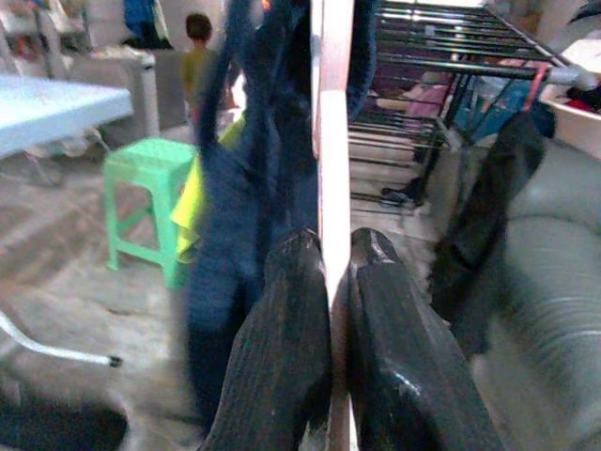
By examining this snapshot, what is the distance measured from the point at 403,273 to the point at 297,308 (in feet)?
0.074

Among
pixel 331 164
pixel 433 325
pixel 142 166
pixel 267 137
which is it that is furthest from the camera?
pixel 142 166

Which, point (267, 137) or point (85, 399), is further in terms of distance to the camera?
point (85, 399)

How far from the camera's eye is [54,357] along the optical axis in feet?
3.371

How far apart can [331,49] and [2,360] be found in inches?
51.48

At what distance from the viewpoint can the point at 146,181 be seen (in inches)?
45.84

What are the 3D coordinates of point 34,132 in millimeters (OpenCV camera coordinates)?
(-418, -138, 590)

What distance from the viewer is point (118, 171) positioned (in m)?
1.218

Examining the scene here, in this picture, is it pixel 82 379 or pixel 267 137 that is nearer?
pixel 267 137

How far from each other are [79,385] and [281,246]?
1.120m

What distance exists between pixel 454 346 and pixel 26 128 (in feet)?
2.295

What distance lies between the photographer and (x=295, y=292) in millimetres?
68

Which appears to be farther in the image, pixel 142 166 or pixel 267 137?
pixel 142 166

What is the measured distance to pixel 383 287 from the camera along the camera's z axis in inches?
2.71

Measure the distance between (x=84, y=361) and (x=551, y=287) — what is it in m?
1.159

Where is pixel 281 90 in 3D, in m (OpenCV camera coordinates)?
(-0.010, -0.062, 0.179)

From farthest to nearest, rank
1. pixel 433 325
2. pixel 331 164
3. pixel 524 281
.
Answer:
1. pixel 524 281
2. pixel 331 164
3. pixel 433 325

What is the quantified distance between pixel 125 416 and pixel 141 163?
0.725 metres

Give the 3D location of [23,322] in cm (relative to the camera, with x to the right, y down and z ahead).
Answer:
(-84.0, 30.5, 113.9)

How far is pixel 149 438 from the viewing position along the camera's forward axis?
0.857m

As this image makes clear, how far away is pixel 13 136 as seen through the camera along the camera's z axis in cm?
56.1

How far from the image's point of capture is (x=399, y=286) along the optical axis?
69mm

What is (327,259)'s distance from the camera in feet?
0.256
